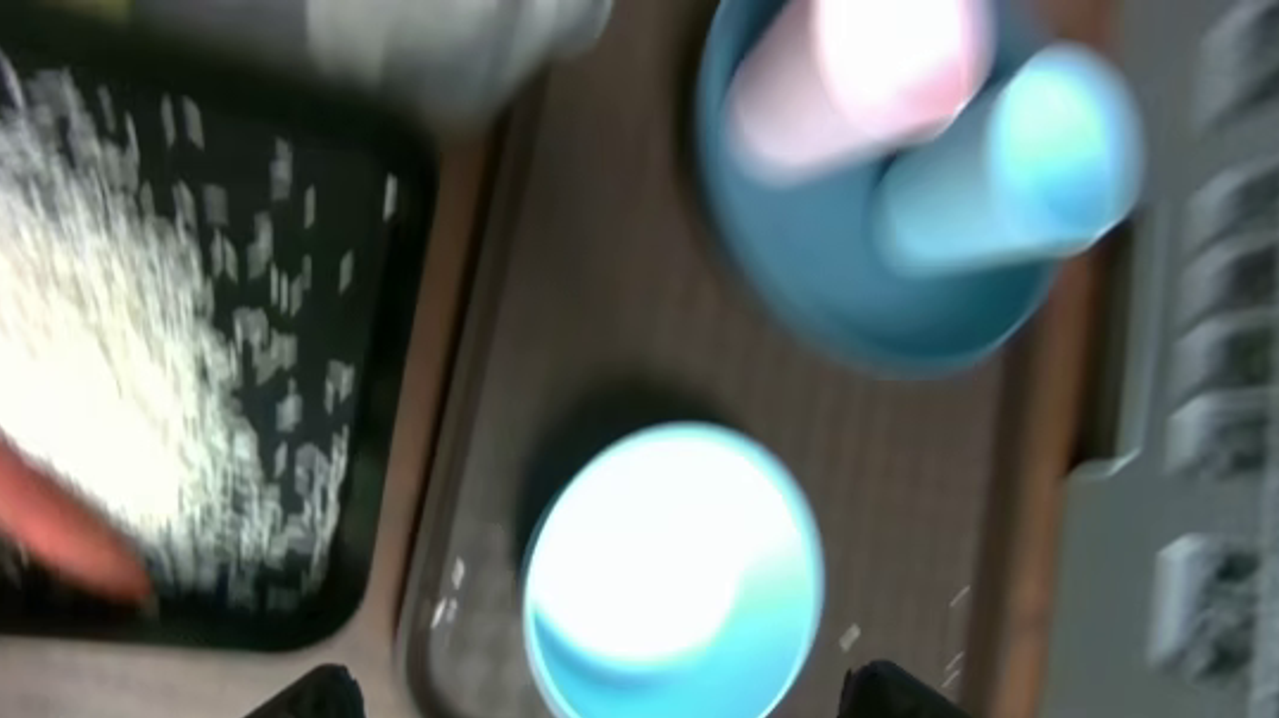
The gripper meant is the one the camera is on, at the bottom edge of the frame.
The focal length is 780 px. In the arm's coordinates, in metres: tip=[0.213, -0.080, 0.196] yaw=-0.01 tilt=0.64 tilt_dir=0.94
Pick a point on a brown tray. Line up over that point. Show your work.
Brown tray: at (621, 341)
Going straight down, the gripper lands at: (375, 547)
Gap right in the image ≈ 0.101 m
Gap up in the image ≈ 0.083 m
Image right, in the arm's axes = (cos(yaw), sin(yaw)) = (cos(-0.01), sin(-0.01)) = (1.000, -0.010)
Image up, in the arm's axes = (-sin(yaw), cos(yaw)) = (0.010, 1.000)
Move = gap right * image right + gap up * image up = 0.101 * (1.000, -0.010) + 0.083 * (0.010, 1.000) = (0.102, 0.082) m
Target = tip + move = (0.213, -0.080) + (0.102, 0.082) = (0.315, 0.002) m
Length of the move = sqrt(0.102^2 + 0.082^2) = 0.131 m
Lined up before moving (within 0.02 m)? 0.131 >= 0.02, so no
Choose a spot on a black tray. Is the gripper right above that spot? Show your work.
Black tray: at (362, 158)
Going straight down, the gripper lands at: (375, 547)
Gap right in the image ≈ -0.006 m
Gap up in the image ≈ 0.144 m
Image right, in the arm's axes = (cos(yaw), sin(yaw)) = (cos(-0.01), sin(-0.01)) = (1.000, -0.010)
Image up, in the arm's axes = (-sin(yaw), cos(yaw)) = (0.010, 1.000)
Move = gap right * image right + gap up * image up = -0.006 * (1.000, -0.010) + 0.144 * (0.010, 1.000) = (-0.005, 0.144) m
Target = tip + move = (0.213, -0.080) + (-0.005, 0.144) = (0.208, 0.064) m
Length of the move = sqrt((-0.005)^2 + 0.144^2) = 0.144 m
Lined up (within 0.02 m)? 0.144 >= 0.02, so no
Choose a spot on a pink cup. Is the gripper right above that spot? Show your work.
Pink cup: at (864, 70)
Going straight down, the gripper lands at: (375, 547)
Gap right in the image ≈ 0.162 m
Gap up in the image ≈ 0.177 m
Image right, in the arm's axes = (cos(yaw), sin(yaw)) = (cos(-0.01), sin(-0.01)) = (1.000, -0.010)
Image up, in the arm's axes = (-sin(yaw), cos(yaw)) = (0.010, 1.000)
Move = gap right * image right + gap up * image up = 0.162 * (1.000, -0.010) + 0.177 * (0.010, 1.000) = (0.164, 0.175) m
Target = tip + move = (0.213, -0.080) + (0.164, 0.175) = (0.377, 0.095) m
Length of the move = sqrt(0.164^2 + 0.175^2) = 0.240 m
Lined up (within 0.02 m)? 0.240 >= 0.02, so no
